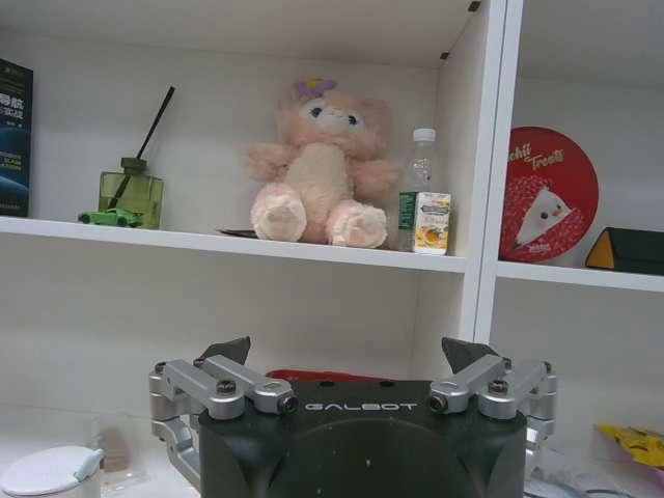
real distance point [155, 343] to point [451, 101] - 638 mm
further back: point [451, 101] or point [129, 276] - point [129, 276]
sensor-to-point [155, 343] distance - 722 mm
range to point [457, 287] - 504 mm
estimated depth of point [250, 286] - 716 mm
